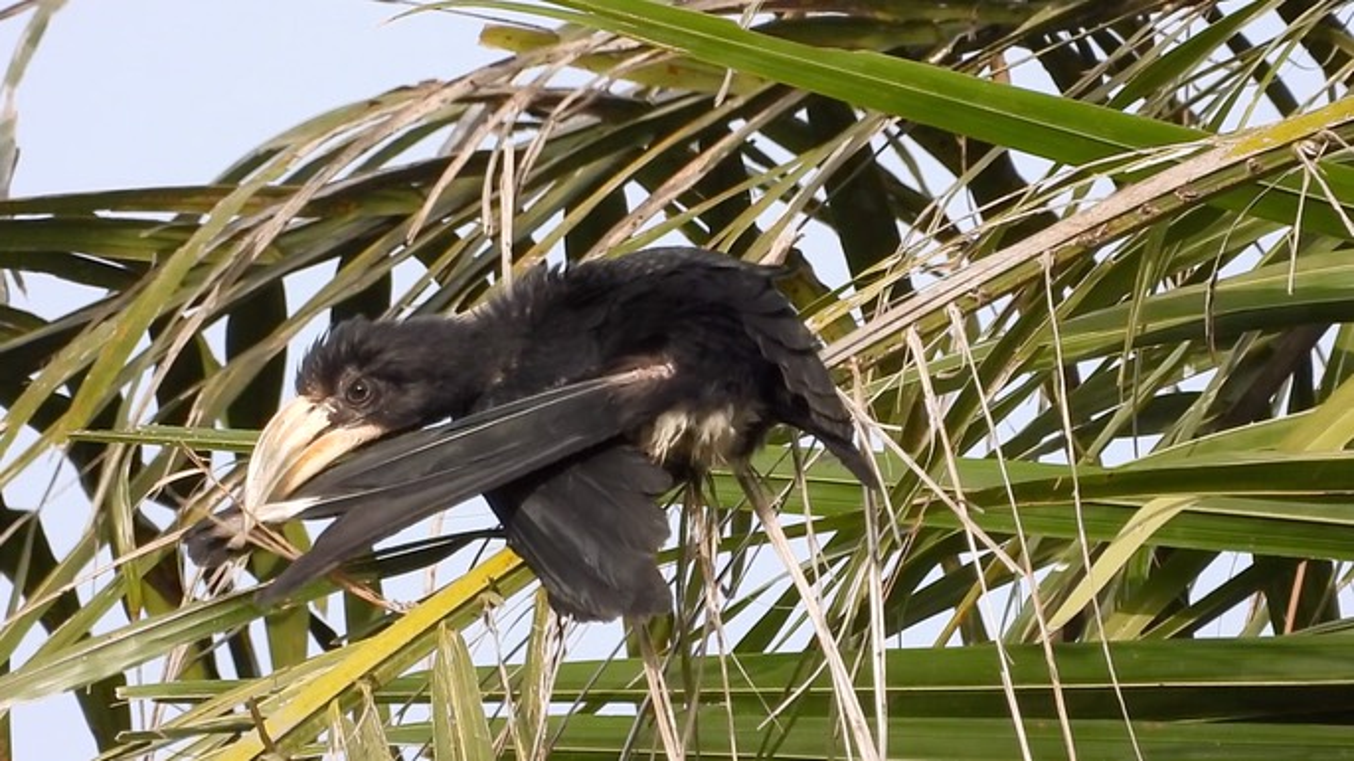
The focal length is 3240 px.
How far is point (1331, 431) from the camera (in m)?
1.679
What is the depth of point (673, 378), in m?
1.708
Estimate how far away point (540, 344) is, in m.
1.781
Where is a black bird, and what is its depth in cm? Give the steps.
Position in the image: (542, 420)
Endpoints: (192, 532), (815, 360)
Apparent size = √((815 − 192)² + (532 − 360)²) = 646 px
Physical size ≈ 34.0 cm
Depth = focal length × physical size ÷ apparent size = 3240 × 34.0 ÷ 646 = 170.5 cm
